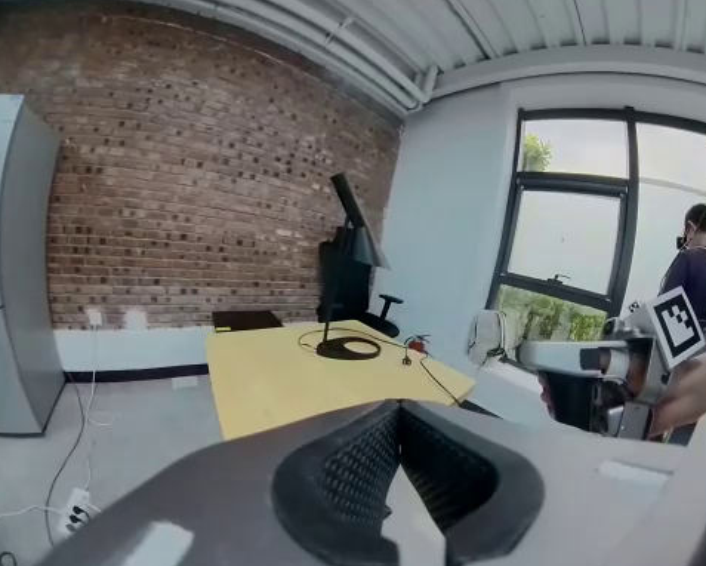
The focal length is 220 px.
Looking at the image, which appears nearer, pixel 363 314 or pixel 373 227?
pixel 363 314

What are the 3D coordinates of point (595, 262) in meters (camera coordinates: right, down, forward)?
(1.664, -0.157, 0.995)

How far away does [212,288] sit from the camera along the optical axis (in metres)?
1.510

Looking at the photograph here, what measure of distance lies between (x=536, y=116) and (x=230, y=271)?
281.6cm

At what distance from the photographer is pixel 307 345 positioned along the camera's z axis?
0.713 metres

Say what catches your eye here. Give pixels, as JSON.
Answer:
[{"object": "lamp", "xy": [351, 231]}]

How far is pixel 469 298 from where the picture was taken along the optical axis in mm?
1569

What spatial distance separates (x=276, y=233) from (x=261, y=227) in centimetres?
12.0

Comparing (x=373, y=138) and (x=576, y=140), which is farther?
(x=373, y=138)

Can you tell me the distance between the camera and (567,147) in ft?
3.646

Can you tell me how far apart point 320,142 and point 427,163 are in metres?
0.992

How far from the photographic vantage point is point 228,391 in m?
0.434

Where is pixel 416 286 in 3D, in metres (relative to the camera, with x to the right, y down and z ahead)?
(0.577, 0.033, 1.971)

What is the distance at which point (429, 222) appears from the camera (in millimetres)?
1877

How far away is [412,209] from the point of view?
2029 millimetres

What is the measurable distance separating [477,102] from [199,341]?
117.31 inches

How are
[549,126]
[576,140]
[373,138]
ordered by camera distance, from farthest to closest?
[373,138]
[549,126]
[576,140]

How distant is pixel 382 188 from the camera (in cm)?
217.4
